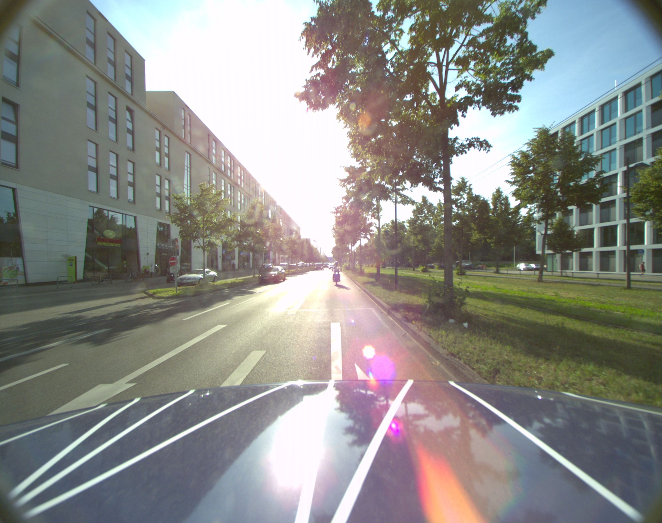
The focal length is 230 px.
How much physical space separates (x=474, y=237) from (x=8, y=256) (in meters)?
51.0

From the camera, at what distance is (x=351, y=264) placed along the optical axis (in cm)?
3903

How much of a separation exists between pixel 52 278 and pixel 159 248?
1167cm

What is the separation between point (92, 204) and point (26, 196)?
4552 mm

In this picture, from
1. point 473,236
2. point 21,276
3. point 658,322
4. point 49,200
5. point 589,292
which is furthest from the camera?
point 473,236

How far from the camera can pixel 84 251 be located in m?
20.4

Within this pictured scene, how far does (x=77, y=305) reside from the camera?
10.9m

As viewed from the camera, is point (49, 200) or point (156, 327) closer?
point (156, 327)

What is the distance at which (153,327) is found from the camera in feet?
22.1

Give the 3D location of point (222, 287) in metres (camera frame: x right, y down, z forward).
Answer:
(-7.76, 1.64, 16.43)

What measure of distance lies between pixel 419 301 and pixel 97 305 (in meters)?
14.3

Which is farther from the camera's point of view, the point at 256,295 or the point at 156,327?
the point at 256,295

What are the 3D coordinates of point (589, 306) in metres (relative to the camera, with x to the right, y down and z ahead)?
(8.84, 1.46, 7.99)

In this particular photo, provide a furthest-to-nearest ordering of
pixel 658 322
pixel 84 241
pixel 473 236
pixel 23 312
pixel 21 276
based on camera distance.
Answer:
pixel 473 236, pixel 84 241, pixel 21 276, pixel 23 312, pixel 658 322

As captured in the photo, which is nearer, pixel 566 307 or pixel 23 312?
pixel 566 307

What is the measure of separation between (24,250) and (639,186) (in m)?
44.7

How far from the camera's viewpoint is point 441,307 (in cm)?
595

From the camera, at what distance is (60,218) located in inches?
734

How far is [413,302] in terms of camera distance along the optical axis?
28.5 feet

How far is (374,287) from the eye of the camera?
14.1m

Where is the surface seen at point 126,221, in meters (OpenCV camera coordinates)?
(-21.83, -4.58, 24.71)

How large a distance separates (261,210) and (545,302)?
83.1ft

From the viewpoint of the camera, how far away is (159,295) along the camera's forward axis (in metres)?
12.8
